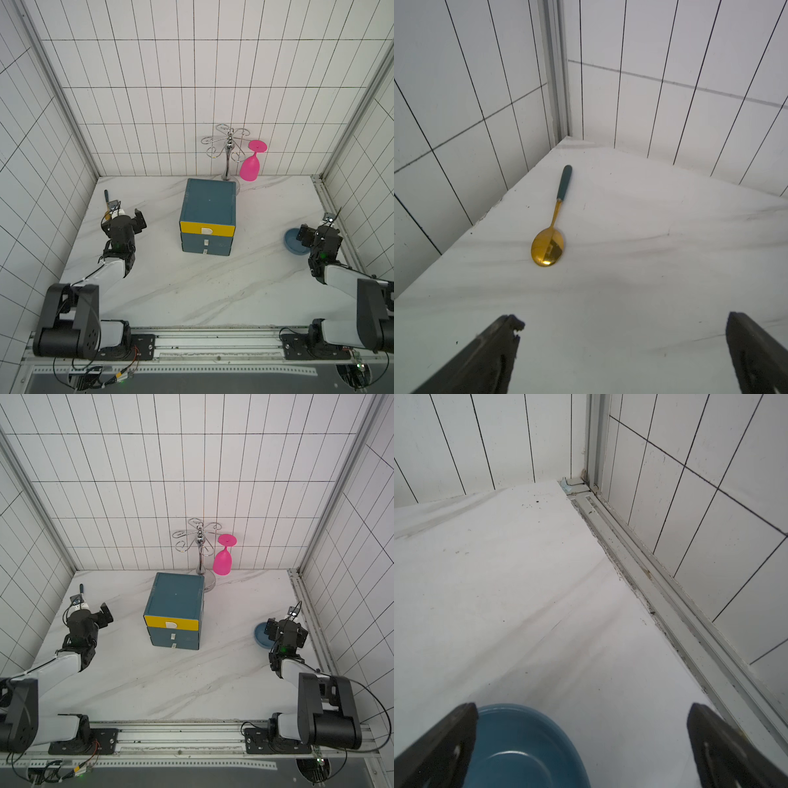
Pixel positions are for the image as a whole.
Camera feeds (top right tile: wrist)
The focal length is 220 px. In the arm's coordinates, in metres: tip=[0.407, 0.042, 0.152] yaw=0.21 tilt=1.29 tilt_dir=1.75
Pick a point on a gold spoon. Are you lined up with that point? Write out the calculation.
Gold spoon: at (549, 238)
Going straight down, the gripper lands at: (598, 388)
Error right in the picture ~ -0.069 m
Error up in the picture ~ 0.141 m
Picture right, in the arm's axes = (cos(yaw), sin(yaw)) = (cos(0.21), sin(0.21)) = (0.978, 0.208)
Picture up, in the arm's axes = (-sin(yaw), cos(yaw)) = (-0.208, 0.978)
Move = error right * picture right + error up * picture up = -0.069 * (0.978, 0.208) + 0.141 * (-0.208, 0.978) = (-0.097, 0.124) m
New position = tip + move = (0.407, 0.042) + (-0.097, 0.124) = (0.310, 0.166) m
Distance to move = sqrt((-0.097)**2 + 0.124**2) = 0.157 m
Lined up (within 0.02 m)? 0.157 >= 0.02, so no
